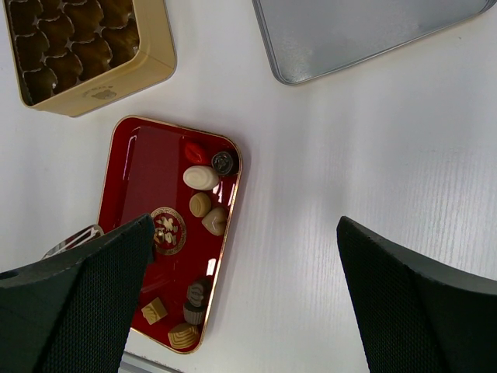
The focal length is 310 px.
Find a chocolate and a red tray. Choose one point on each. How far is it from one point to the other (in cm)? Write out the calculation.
Chocolate: at (194, 314), depth ≈ 31.7 cm
Red tray: at (147, 163), depth ≈ 35.3 cm
Difference in the image plane ≈ 17.1 cm
Depth difference = 35.3 − 31.7 = 3.6 cm
Straight-line distance = √(difference in the image plane² + depth difference²) = √(17.1² + 3.6²) = 17.5 cm
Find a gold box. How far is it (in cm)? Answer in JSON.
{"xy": [152, 65], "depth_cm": 30.7}
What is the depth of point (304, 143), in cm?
29.1
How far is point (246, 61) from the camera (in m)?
0.31
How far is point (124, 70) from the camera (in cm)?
29.9
